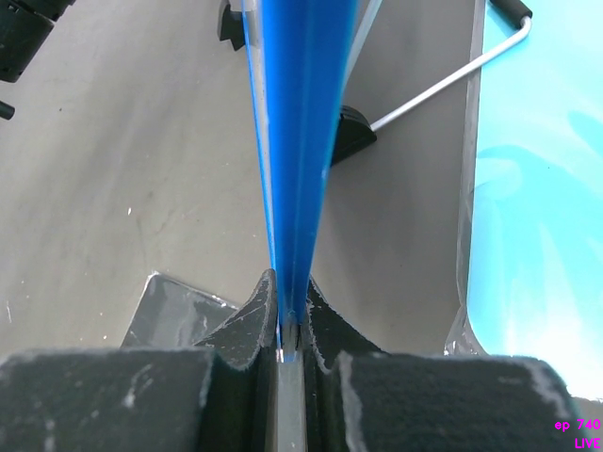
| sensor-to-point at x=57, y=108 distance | 43 centimetres. |
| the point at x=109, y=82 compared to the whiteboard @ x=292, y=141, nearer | The whiteboard @ x=292, y=141. |
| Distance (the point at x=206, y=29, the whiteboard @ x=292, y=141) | 34 centimetres. |
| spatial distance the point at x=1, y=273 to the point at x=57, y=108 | 20 centimetres. |
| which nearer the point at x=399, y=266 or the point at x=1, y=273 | The point at x=399, y=266. |
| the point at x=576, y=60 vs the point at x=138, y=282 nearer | The point at x=576, y=60. |
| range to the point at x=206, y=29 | 34 centimetres. |
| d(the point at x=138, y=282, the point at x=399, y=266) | 21 centimetres. |
